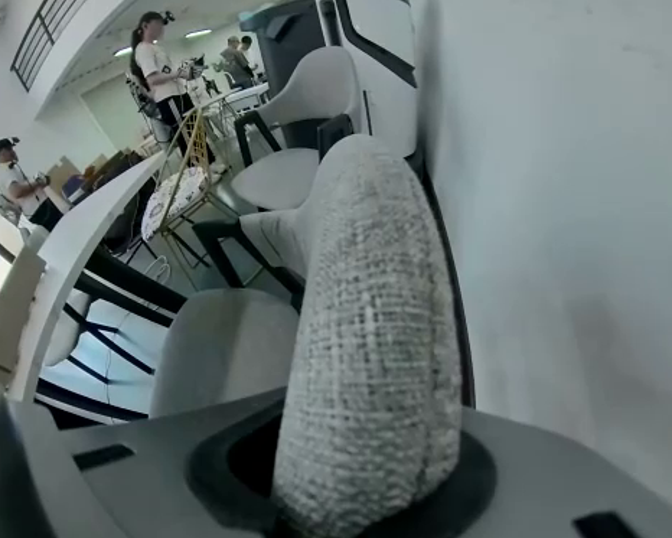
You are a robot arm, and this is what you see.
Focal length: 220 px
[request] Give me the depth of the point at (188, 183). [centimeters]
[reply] Estimated at 84 centimeters.
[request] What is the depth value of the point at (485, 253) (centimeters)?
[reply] It's roughly 58 centimeters from the lens.
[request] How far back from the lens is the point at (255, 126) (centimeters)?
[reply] 82 centimeters or so.
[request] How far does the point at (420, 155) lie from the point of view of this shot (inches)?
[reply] I'd say 45 inches.
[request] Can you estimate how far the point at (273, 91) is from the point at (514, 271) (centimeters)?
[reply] I get 120 centimeters.
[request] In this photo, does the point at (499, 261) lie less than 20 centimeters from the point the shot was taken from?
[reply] No.
